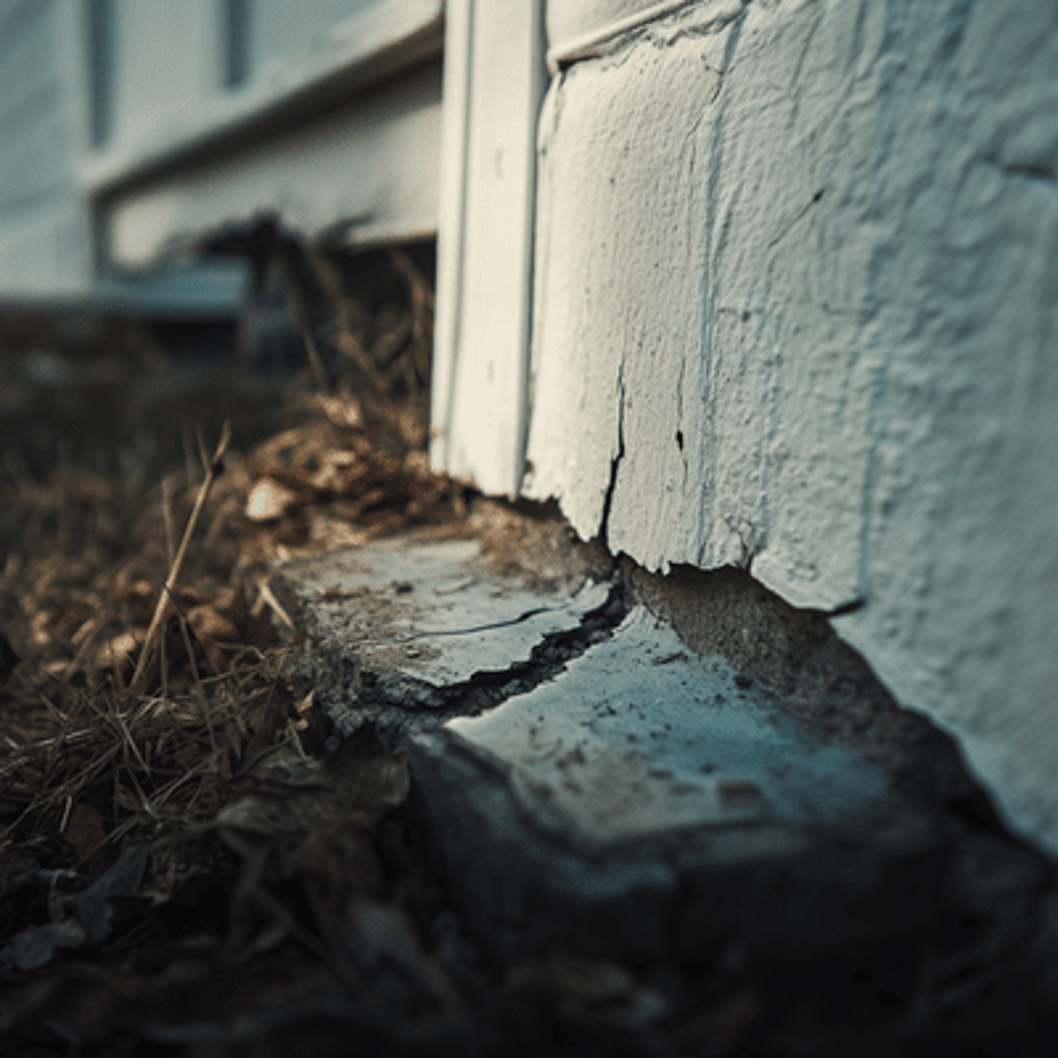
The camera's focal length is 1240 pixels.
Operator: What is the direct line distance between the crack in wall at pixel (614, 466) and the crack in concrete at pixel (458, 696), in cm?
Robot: 14.7 cm.
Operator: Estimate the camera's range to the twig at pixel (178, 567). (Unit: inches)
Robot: 27.2 in.
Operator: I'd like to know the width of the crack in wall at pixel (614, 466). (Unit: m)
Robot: 0.004 m.
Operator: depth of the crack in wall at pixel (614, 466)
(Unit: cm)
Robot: 64.1 cm.
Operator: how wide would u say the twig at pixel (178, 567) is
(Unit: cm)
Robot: 0.5 cm.
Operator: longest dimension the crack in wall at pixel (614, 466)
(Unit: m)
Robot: 0.097 m.
